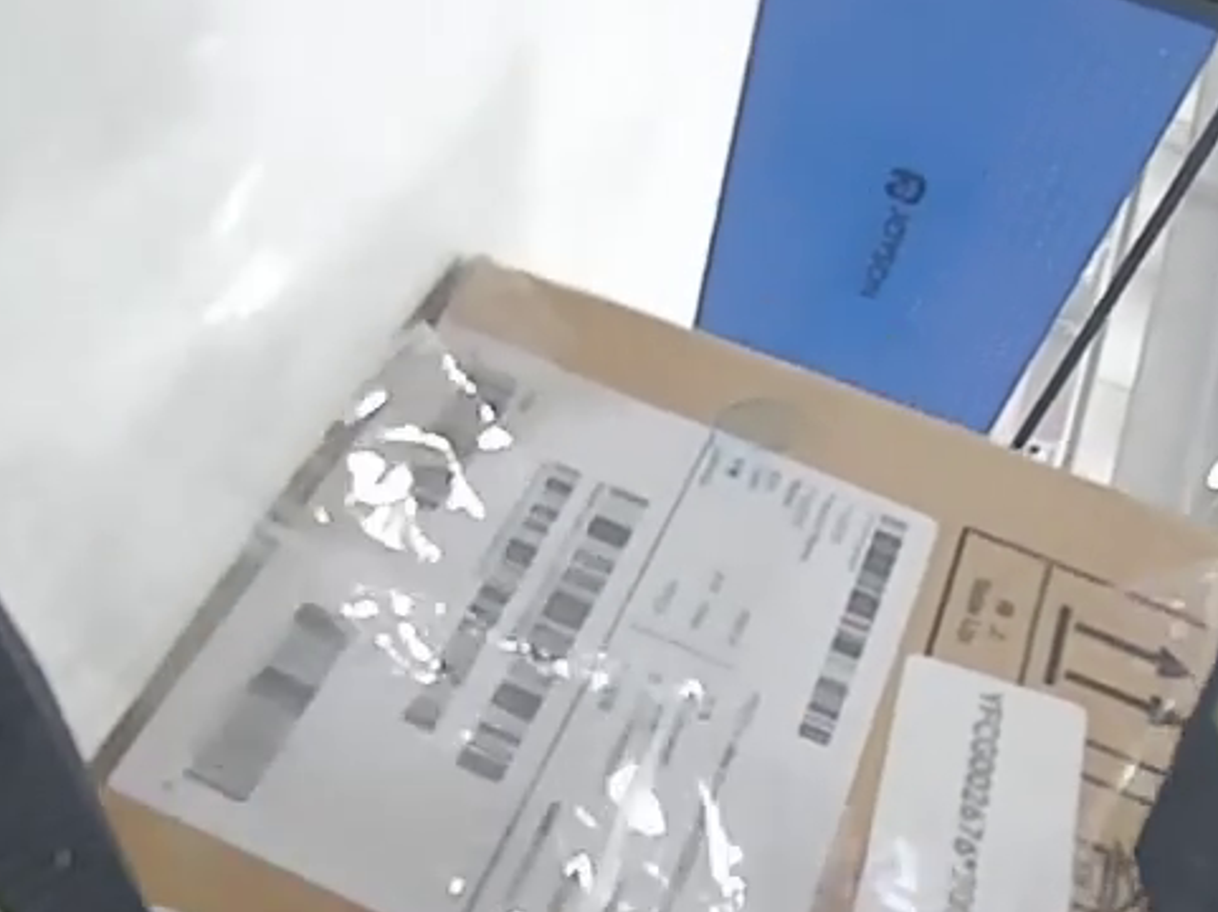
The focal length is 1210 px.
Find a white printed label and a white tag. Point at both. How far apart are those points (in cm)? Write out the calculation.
White printed label: at (558, 672), depth ≈ 18.6 cm
White tag: at (963, 885), depth ≈ 17.4 cm
Gap across the image ≈ 6.6 cm
Depth gap = 18.6 − 17.4 = 1.2 cm
Total distance = √(gap across the image² + depth gap²) = √(6.6² + 1.2²) = 6.7 cm
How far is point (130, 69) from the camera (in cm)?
12.0
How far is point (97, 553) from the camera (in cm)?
15.0
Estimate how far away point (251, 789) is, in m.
0.170
